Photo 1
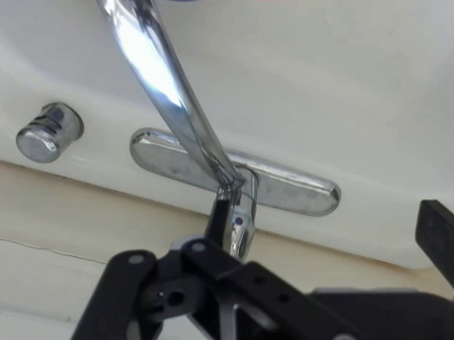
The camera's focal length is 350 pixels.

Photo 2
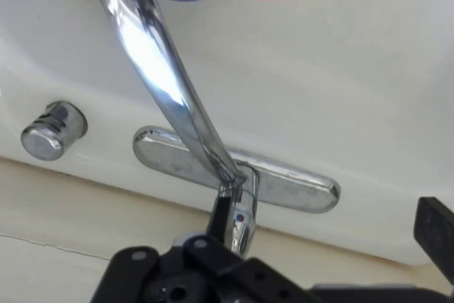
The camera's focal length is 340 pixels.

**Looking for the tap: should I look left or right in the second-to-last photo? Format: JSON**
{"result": "left"}

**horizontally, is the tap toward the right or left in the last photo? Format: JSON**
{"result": "left"}

